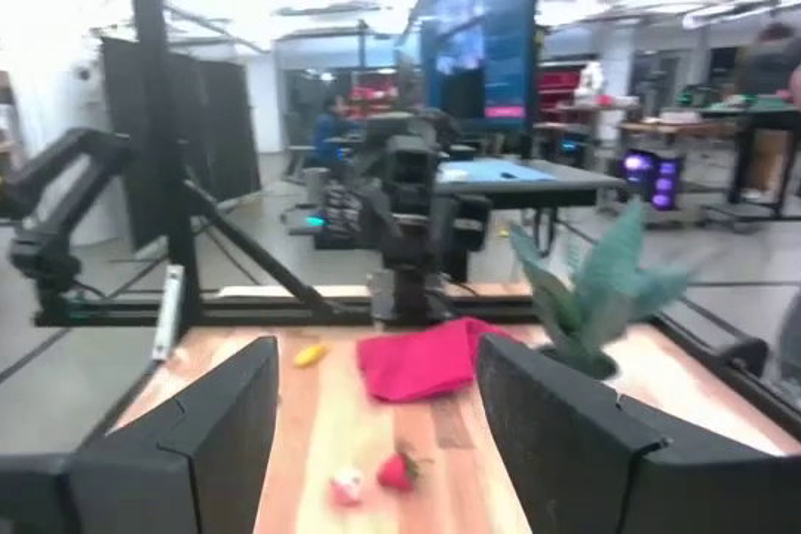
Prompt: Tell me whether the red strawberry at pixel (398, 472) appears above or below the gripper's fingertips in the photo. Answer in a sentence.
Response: The red strawberry at pixel (398, 472) appears below the gripper's fingertips in the photo.

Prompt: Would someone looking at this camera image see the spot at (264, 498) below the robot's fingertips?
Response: Yes.

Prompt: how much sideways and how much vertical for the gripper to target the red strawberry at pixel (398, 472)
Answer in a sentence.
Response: Go 5.0 centimetres right and 27.4 centimetres down.

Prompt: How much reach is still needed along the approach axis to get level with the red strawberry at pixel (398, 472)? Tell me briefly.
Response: About 25.2 centimetres, forward only.

